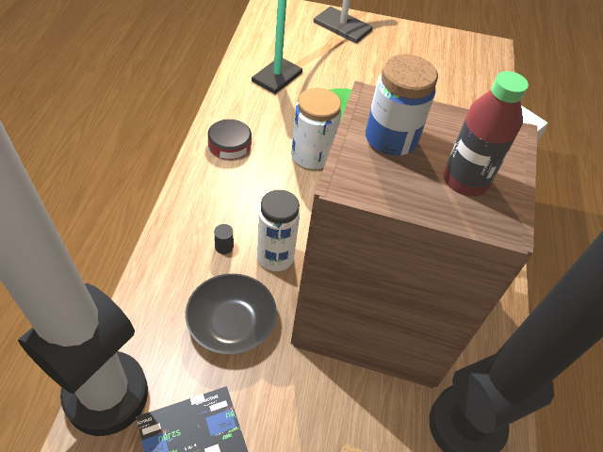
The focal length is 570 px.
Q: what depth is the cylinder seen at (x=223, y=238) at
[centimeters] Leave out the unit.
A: 94.6
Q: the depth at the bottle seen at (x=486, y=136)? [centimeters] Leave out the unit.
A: 55.7
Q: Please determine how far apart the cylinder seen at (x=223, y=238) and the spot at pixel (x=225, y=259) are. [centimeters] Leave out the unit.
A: 4.5
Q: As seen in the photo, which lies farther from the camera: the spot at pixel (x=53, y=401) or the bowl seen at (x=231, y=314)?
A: spot at pixel (x=53, y=401)
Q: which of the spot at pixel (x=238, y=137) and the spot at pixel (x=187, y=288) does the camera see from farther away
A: spot at pixel (x=238, y=137)
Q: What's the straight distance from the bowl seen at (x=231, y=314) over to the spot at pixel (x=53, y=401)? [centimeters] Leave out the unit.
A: 93.7
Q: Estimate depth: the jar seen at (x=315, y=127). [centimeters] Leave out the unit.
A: 102.5
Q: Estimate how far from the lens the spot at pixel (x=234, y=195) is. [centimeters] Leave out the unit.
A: 106.1
